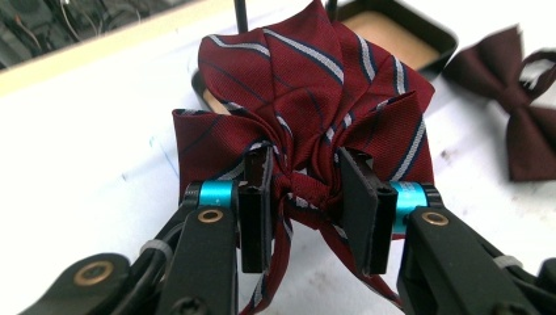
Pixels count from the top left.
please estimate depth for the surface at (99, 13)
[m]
approximately 1.286 m

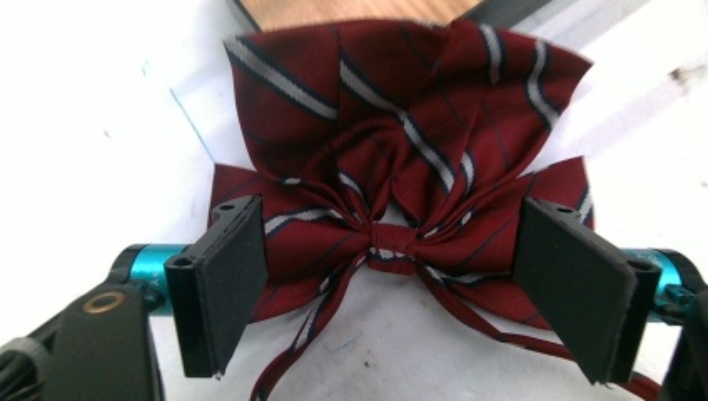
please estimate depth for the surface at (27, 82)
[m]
approximately 0.159 m

